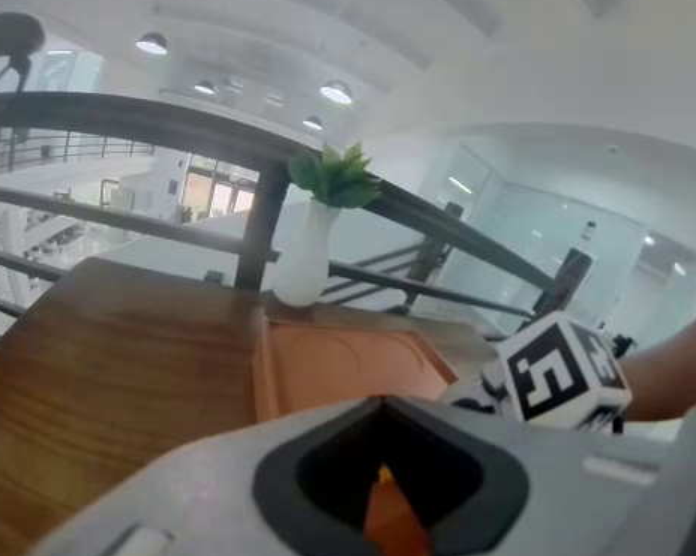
how far is pixel (222, 408) from pixel (392, 303) in real life -> approx. 2.573 m
The container located at (335, 363) vs pixel (269, 93), which is nearer the lens? Answer absent if you can't see it. -> the container located at (335, 363)
